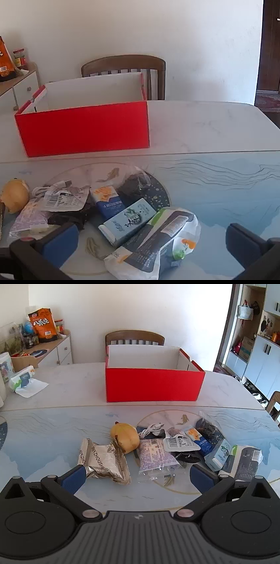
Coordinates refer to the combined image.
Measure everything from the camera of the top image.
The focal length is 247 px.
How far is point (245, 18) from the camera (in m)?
1.098
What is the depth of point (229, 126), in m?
0.597
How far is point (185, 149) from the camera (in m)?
0.515
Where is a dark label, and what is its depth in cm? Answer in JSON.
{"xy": [156, 246], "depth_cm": 24.9}
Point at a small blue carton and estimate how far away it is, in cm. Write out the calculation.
Pixel: (130, 221)
Opposite edges: (120, 212), (136, 232)
Size in pixels = sqrt((136 - 120)^2 + (232 - 212)^2) = 26 px
Actual size ≈ 3.4 cm
Depth = focal length * actual size / size in pixels = 247 * 3.4 / 26 = 32.3 cm
